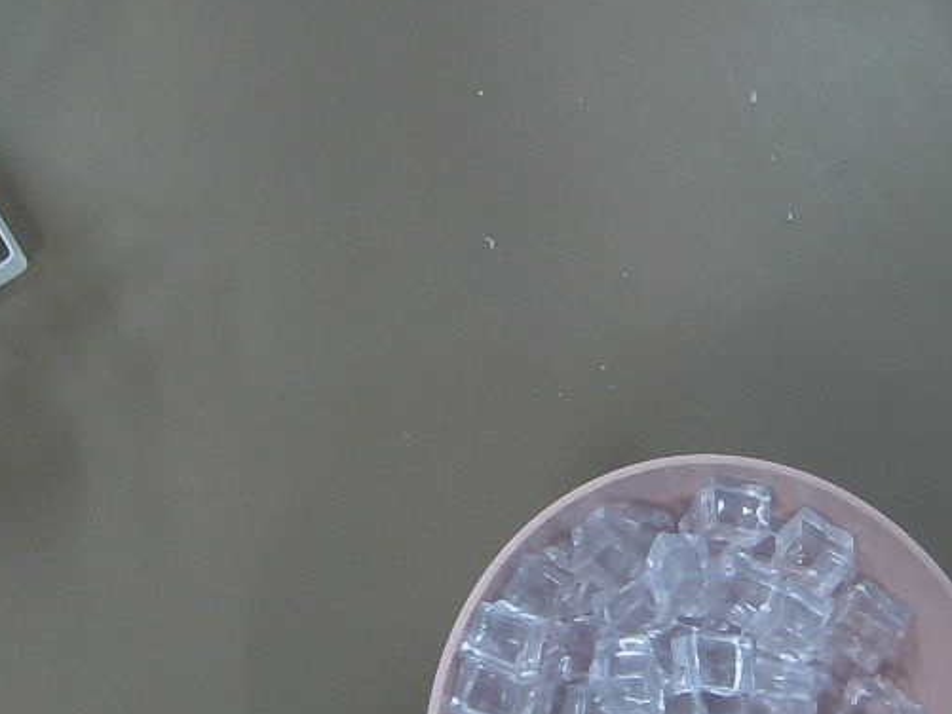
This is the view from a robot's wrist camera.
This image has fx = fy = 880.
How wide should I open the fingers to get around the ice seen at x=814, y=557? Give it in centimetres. around 3.1 centimetres
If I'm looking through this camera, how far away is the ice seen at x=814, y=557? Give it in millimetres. around 330 millimetres
